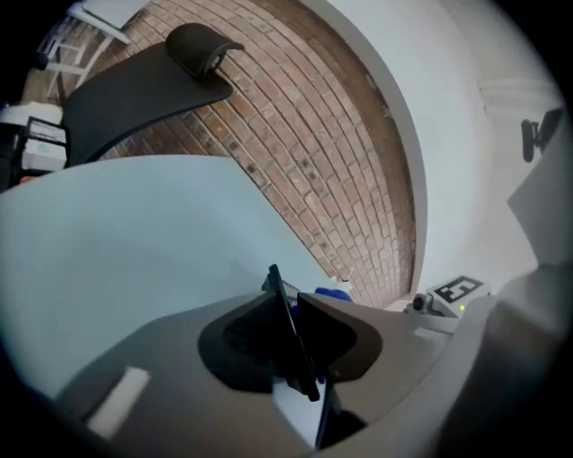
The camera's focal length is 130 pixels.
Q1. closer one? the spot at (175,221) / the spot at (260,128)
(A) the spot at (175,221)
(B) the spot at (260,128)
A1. A

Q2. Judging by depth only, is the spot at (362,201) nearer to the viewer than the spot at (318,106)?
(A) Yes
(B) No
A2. B

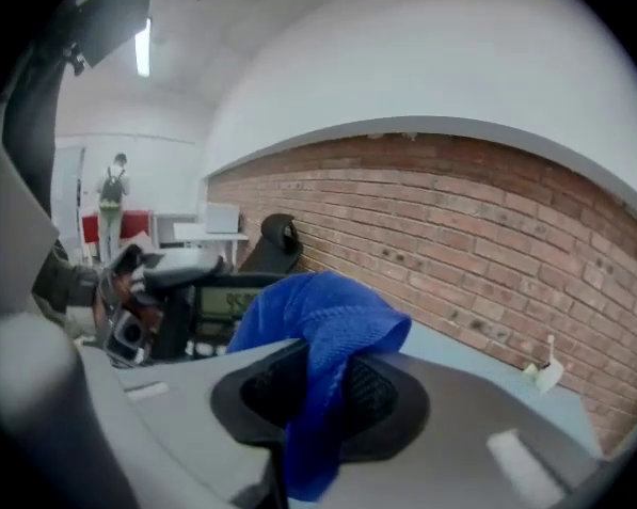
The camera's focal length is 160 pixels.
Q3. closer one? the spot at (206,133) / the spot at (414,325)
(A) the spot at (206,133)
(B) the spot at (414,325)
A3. B

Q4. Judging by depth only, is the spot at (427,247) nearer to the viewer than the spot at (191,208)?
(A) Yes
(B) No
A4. A

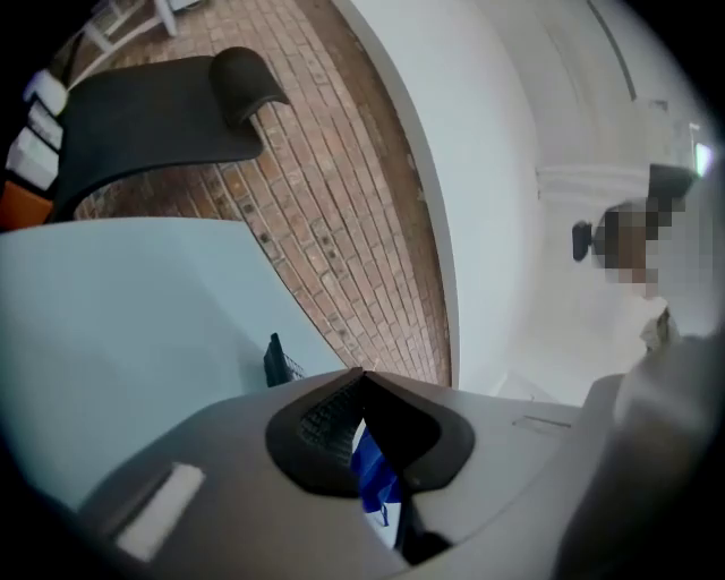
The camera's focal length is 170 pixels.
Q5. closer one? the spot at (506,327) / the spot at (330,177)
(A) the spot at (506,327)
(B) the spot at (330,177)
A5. B

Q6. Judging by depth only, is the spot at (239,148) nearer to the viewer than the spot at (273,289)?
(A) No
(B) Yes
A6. B

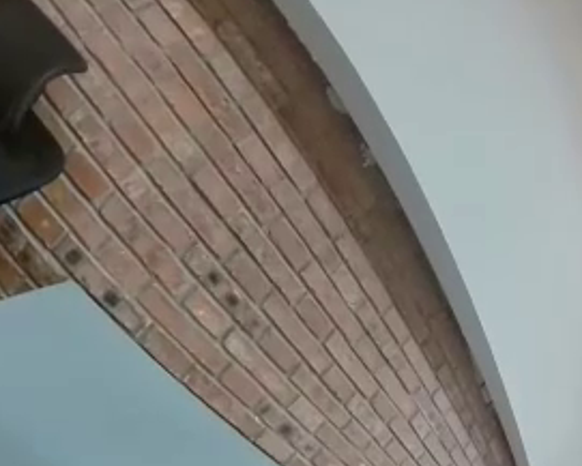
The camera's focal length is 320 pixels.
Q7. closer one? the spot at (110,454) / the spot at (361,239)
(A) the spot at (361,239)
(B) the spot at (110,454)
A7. B

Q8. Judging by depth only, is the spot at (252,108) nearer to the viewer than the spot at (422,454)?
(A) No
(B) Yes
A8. B

